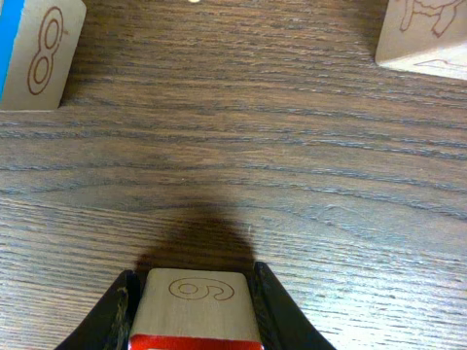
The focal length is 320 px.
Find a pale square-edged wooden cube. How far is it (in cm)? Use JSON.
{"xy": [194, 315], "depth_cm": 7.7}
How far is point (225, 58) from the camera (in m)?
0.09
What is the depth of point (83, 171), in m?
0.09
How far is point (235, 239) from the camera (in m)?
0.10
